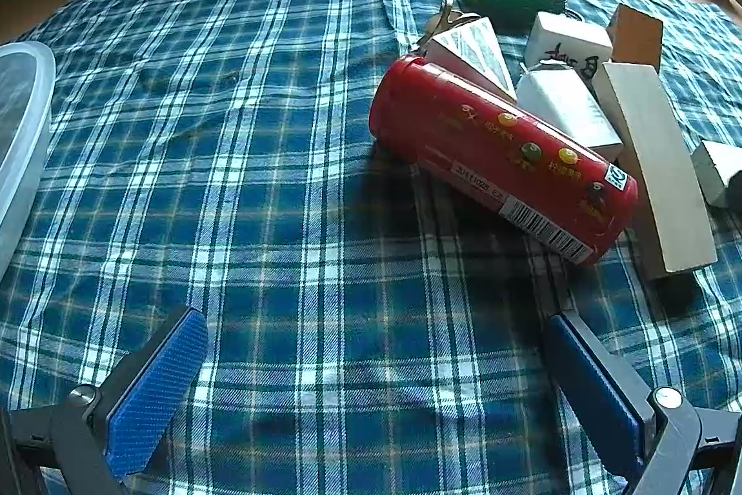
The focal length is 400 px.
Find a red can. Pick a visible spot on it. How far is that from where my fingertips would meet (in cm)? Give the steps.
Where the fingertips would meet: at (373, 295), depth ≈ 13.1 cm
Red can: at (502, 161), depth ≈ 11.1 cm
Forward = object depth - fingertip depth = 11.1 - 13.1 = -2.0 cm
Right of the fingertips ≈ 3.8 cm
Down from the fingertips ≈ -4.4 cm
Total distance = √(forward² + right² + down²) = √((-2.0)² + 3.8² + (-4.4)²) = 6.1 cm
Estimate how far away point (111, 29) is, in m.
0.203
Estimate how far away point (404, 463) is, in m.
0.088
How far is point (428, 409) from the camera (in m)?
0.097
